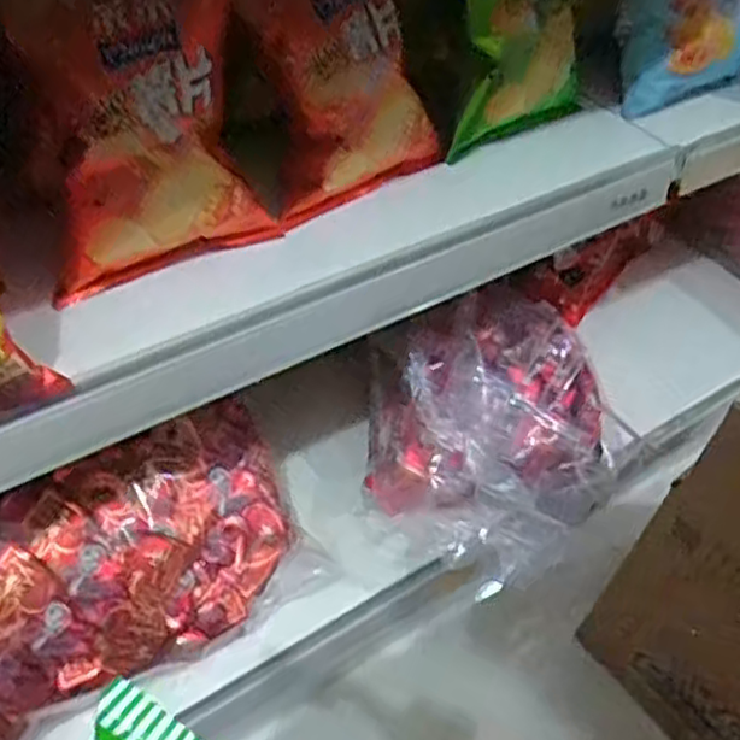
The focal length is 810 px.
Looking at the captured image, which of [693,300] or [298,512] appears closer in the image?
[298,512]

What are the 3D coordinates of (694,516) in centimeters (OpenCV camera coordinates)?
(27.4, 12.3, 71.1)

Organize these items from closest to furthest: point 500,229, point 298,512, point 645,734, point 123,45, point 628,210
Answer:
point 123,45
point 500,229
point 628,210
point 298,512
point 645,734

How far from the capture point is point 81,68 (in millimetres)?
463

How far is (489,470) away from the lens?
676mm

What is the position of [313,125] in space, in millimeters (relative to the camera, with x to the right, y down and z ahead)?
(-41, -179, 585)

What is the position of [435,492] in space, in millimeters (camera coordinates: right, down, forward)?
(63, 117, 797)

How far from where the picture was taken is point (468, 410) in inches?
31.78

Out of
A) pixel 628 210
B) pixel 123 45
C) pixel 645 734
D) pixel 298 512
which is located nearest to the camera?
pixel 123 45

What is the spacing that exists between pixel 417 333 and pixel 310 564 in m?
0.25

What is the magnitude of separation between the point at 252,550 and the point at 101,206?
343 mm

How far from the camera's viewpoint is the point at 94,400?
531 millimetres

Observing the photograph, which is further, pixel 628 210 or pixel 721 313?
pixel 721 313

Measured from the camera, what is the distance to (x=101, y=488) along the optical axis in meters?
0.65

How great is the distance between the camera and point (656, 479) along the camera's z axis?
1.08m

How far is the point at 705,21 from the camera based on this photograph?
0.71 meters

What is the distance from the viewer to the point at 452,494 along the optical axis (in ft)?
2.70

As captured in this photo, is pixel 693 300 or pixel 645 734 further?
pixel 693 300

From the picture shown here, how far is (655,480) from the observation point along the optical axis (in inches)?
42.47

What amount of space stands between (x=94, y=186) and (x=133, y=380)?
13.0cm

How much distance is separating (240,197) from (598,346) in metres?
0.71

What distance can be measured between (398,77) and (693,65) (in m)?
0.34

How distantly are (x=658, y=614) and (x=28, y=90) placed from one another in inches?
28.84
